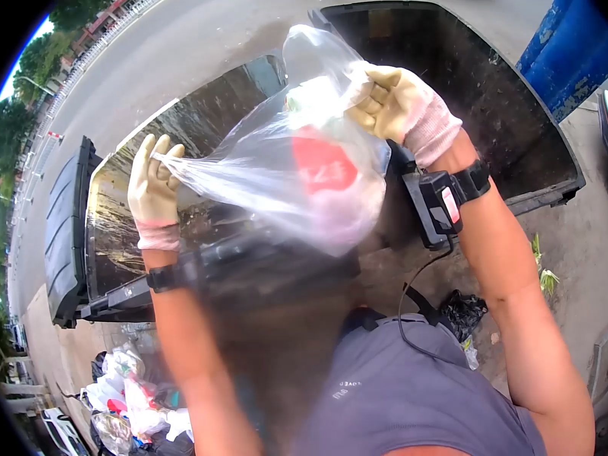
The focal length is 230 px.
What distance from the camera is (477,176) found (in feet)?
0.638

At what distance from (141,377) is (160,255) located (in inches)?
43.22

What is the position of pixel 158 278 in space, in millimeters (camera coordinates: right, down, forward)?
(-208, 66, 278)

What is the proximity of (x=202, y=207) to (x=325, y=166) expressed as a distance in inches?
58.50

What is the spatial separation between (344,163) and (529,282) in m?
0.316

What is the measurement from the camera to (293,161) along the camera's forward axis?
1.122 ft

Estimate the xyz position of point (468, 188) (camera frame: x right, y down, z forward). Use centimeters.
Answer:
(17.6, -4.6, 20.5)

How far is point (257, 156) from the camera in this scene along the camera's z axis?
33.3cm

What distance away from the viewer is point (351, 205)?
36.2 cm

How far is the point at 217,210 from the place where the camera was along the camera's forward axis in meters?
1.614

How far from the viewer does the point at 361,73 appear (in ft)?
0.777

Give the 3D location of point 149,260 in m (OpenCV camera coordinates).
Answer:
(-0.221, 0.041, 0.276)

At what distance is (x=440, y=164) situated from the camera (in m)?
0.216

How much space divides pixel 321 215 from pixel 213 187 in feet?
0.564

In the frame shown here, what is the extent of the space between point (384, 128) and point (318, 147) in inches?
3.90

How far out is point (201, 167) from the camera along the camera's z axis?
12.76 inches

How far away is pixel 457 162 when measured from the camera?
0.681 ft
